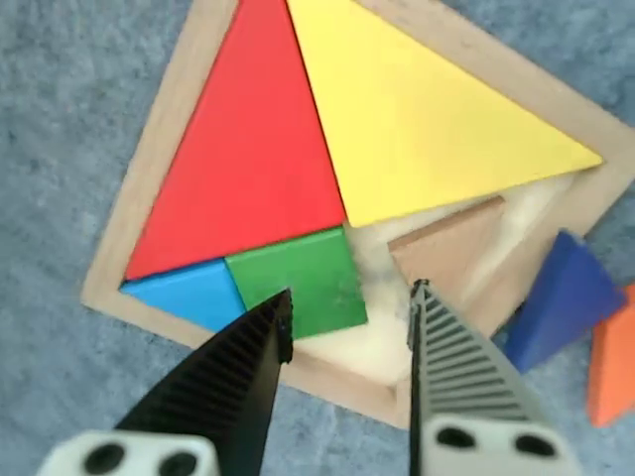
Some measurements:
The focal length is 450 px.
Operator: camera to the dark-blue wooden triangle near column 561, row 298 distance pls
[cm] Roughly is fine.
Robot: It's about 13 centimeters away.
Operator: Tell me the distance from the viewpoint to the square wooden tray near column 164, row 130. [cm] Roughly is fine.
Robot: The square wooden tray near column 164, row 130 sits about 11 centimeters away.
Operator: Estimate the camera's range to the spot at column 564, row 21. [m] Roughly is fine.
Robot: Estimated at 0.11 meters.
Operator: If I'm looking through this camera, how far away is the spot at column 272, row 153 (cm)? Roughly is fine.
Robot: The camera is 12 centimeters from the spot at column 272, row 153.
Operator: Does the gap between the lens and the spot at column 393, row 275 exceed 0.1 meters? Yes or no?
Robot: Yes.
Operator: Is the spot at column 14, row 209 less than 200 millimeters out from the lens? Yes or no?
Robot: Yes.
